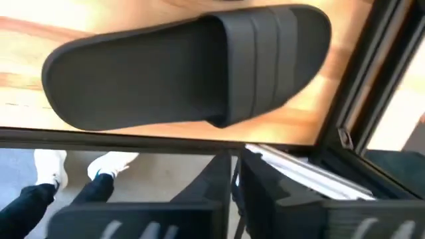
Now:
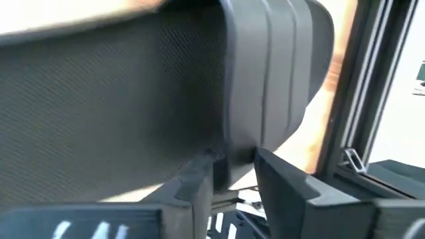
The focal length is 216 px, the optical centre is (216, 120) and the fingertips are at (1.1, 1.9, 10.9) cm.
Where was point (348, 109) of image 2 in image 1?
[346, 96]
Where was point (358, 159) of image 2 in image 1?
[349, 138]
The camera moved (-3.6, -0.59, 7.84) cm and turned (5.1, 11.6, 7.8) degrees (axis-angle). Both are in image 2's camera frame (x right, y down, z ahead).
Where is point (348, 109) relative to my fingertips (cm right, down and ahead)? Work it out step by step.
Same point in image 1: (346, 96)
Lens distortion: small
Corrected for the turn = (346, 96) rotated by (-5.1, -11.6, -7.8) degrees = (289, 104)
Shift in x = 289 - 348 = -59 px
Pixels from centre = 289 - 216 = 73 px
Depth = (focal length * move right - pixels from centre * move ahead) / shift = (216 * (-3.6) - 73 * 7.84) / (-59) = (-777.6 - 572.32) / (-59) = -1349.92 / (-59) = 22.9 cm
Right of the camera = (x - centre x) * depth / focal length = (348 - 216) * 22.9 / 216 = 14.0 cm
Down from the camera = (y - centre y) * depth / focal length = (109 - 120) * 22.9 / 216 = -1.2 cm
Offset = (right, down, depth) - fingertips = (14.0, -1.2, 22.9) - (1.1, 1.9, 10.9) = (12.9, -3.1, 12.0) cm
If I closed now, would that point be between the fingertips? no
